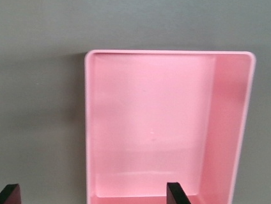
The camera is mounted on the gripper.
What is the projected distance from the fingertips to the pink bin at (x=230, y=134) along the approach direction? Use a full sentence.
The remaining forward travel before the fingers are even with the pink bin at (x=230, y=134) is 24.2 centimetres.
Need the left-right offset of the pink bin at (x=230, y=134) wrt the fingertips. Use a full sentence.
The side-to-side move that centers the gripper on the pink bin at (x=230, y=134) is 21.3 centimetres right.
